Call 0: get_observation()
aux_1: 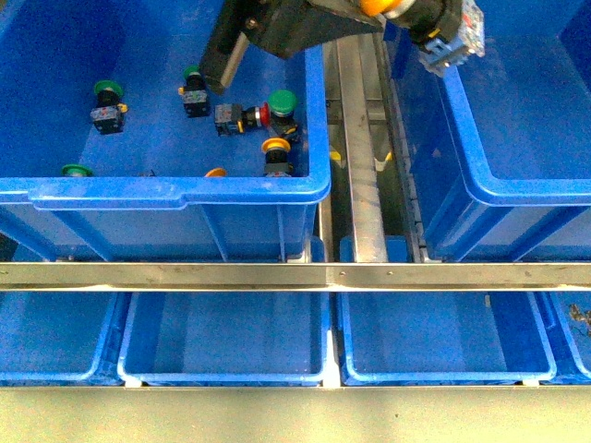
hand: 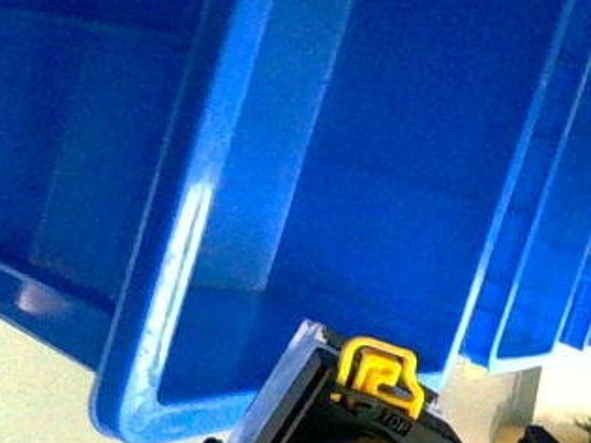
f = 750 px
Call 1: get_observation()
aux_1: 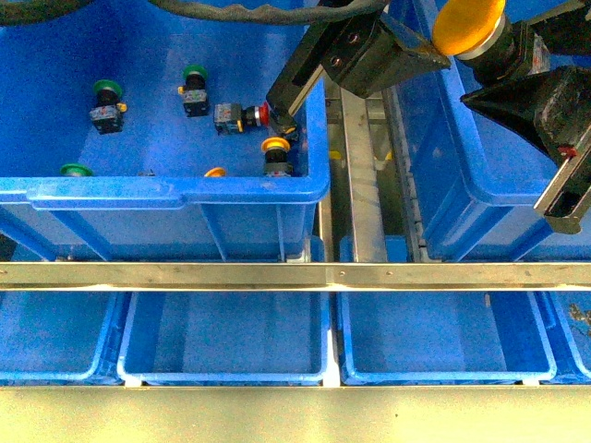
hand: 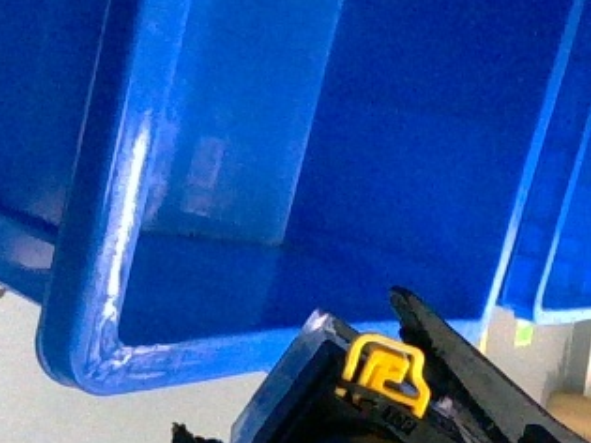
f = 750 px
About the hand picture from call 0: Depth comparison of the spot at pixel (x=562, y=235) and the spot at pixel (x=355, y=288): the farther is the spot at pixel (x=562, y=235).
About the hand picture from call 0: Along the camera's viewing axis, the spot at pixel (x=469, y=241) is fifty-six centimetres out.
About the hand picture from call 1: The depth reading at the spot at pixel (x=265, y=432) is thirteen centimetres.
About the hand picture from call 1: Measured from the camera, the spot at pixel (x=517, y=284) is fifty-nine centimetres away.
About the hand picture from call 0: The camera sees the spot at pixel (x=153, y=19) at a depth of twenty-eight centimetres.
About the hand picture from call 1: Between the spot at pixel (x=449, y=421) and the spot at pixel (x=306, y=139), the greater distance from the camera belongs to the spot at pixel (x=306, y=139).
